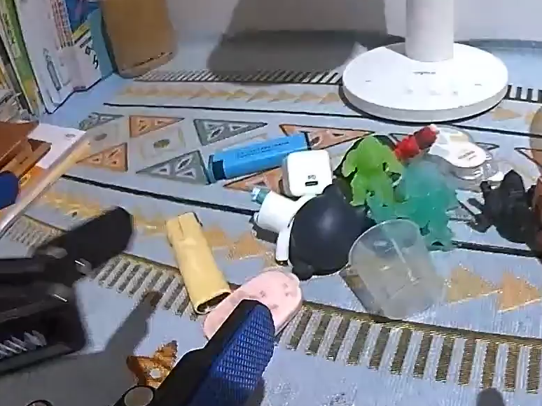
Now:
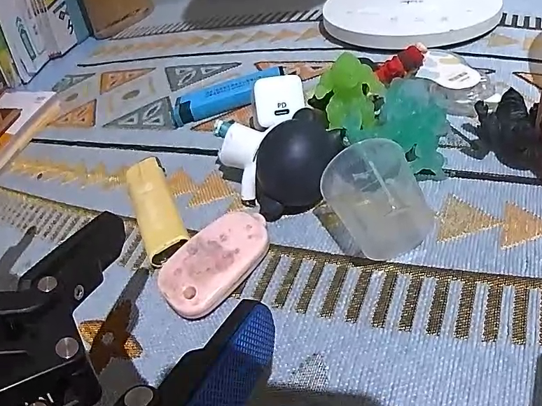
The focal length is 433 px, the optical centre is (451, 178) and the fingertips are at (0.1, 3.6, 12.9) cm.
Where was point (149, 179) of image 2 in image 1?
[189, 233]
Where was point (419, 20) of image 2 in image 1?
[432, 93]
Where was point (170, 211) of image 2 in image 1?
[211, 265]
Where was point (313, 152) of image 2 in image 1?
[342, 225]
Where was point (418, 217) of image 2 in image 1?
[430, 284]
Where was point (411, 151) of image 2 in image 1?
[425, 227]
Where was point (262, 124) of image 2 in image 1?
[294, 193]
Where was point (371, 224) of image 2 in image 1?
[390, 288]
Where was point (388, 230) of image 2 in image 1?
[404, 294]
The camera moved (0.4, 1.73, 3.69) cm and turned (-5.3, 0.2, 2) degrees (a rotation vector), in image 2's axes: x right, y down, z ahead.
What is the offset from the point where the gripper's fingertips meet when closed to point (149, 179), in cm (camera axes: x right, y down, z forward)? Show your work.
Same point in image 1: (189, 233)
Lens distortion: too large to triangulate
Depth by eye ≈ 19.3 cm
Right of the camera ≈ -16.4 cm
Down from the camera ≈ 0.0 cm
From the fingertips = (right, down, depth) - fingertips = (-16.4, 0.0, 19.3) - (0.1, 3.6, 12.9) = (-16.5, -3.6, 6.4) cm
Would the fingertips close on that exact spot? no
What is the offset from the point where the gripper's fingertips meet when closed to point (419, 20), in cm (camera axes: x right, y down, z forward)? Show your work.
Same point in image 1: (432, 93)
Lens distortion: too large to triangulate
Depth by eye ≈ 31.6 cm
Right of the camera ≈ -2.4 cm
Down from the camera ≈ -12.2 cm
From the fingertips = (right, down, depth) - fingertips = (-2.4, -12.2, 31.6) - (0.1, 3.6, 12.9) = (-2.5, -15.8, 18.7) cm
Would the fingertips close on that exact spot? no
